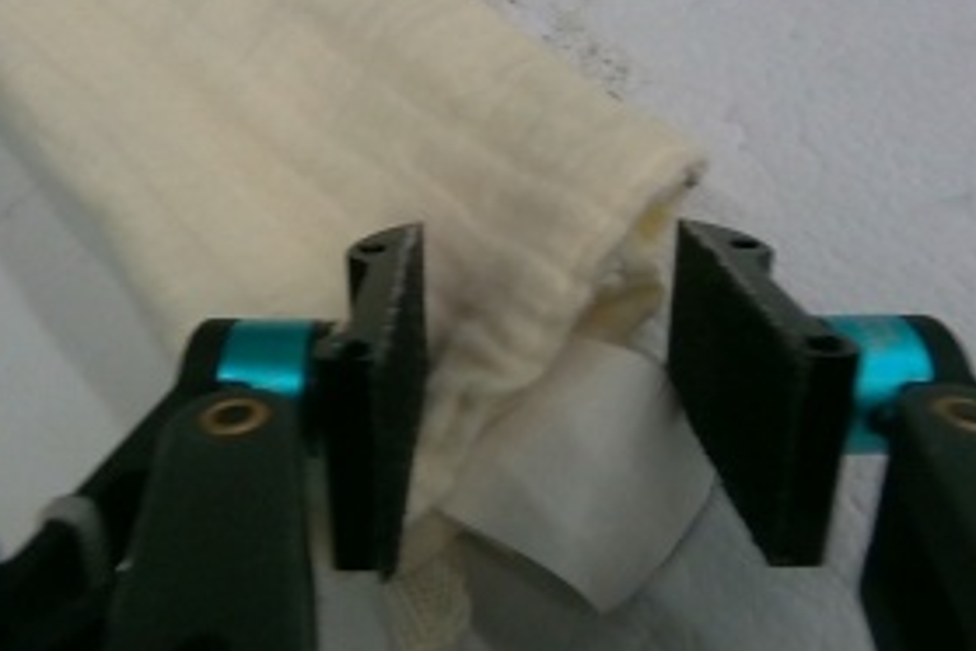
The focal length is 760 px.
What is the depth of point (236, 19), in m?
0.146
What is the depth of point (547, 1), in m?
0.144
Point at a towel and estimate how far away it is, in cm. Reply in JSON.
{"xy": [274, 99], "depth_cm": 13.4}
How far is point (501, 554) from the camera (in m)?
0.088
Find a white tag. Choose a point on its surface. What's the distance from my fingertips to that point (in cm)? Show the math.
Where the fingertips would meet: pixel (531, 302), depth ~ 11.2 cm
White tag: pixel (589, 477), depth ~ 9.0 cm
Forward = object depth - fingertip depth = 9.0 - 11.2 = -2.2 cm
Right of the fingertips ~ 0.5 cm
Down from the fingertips ~ 1.9 cm
Straight-line distance = sqrt(forward**2 + right**2 + down**2) = sqrt((-2.2)**2 + 0.5**2 + 1.9**2) = 2.9 cm
